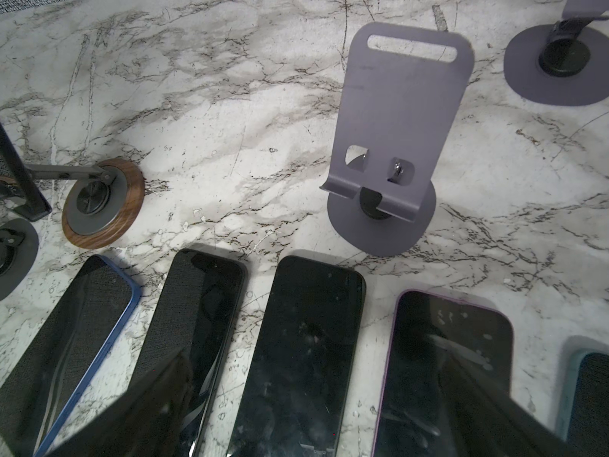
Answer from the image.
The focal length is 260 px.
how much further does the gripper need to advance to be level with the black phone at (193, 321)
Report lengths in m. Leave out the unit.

0.091

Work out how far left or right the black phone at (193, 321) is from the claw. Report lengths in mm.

left: 103

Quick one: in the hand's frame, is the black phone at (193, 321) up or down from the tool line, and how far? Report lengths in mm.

down: 73

